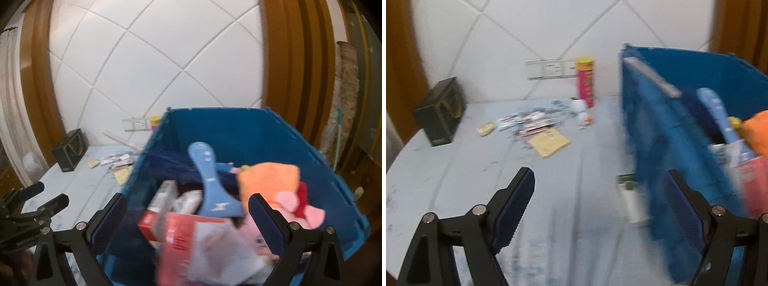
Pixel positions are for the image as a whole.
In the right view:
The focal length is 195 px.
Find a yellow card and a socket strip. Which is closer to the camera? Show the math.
Yellow card: pixel (550, 142), depth ≈ 60.9 cm
Socket strip: pixel (550, 70), depth ≈ 80.4 cm
Comparison: 60.9 < 80.4
Closer: yellow card
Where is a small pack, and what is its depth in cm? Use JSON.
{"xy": [629, 189], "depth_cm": 43.2}
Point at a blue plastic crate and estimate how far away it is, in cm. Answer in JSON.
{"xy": [660, 144], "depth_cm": 25.2}
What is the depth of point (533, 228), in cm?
38.0
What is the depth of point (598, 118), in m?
0.731
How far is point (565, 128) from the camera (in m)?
0.680
